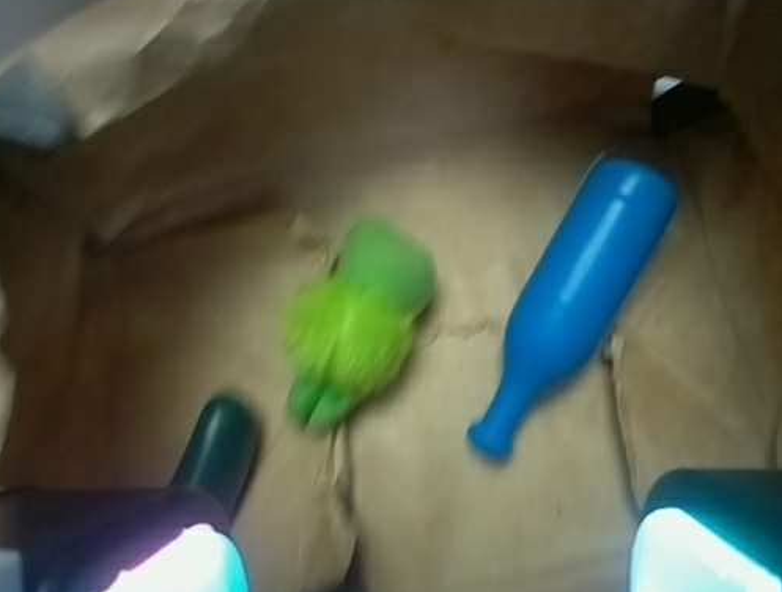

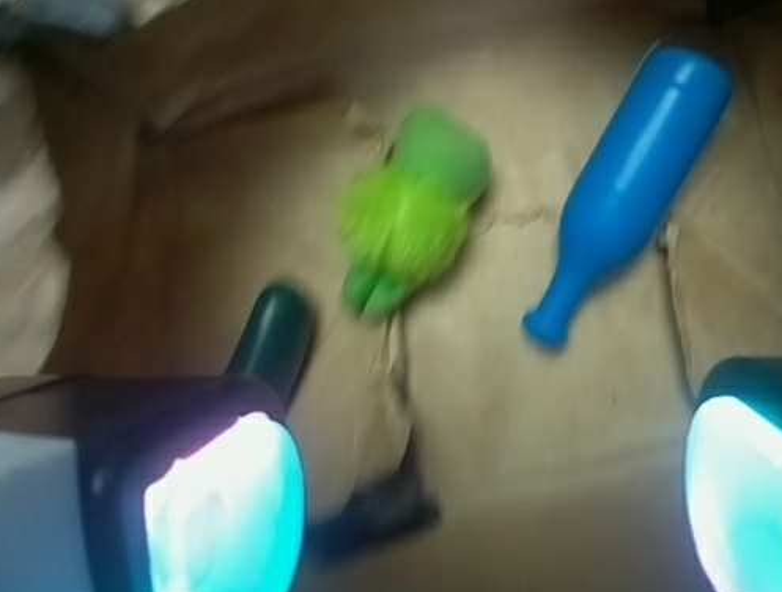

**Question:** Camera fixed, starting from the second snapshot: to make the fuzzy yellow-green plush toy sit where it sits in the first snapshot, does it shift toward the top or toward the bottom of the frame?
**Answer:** toward the bottom

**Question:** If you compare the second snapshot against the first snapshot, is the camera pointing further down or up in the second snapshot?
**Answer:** down

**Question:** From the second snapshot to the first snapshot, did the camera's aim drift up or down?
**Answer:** up

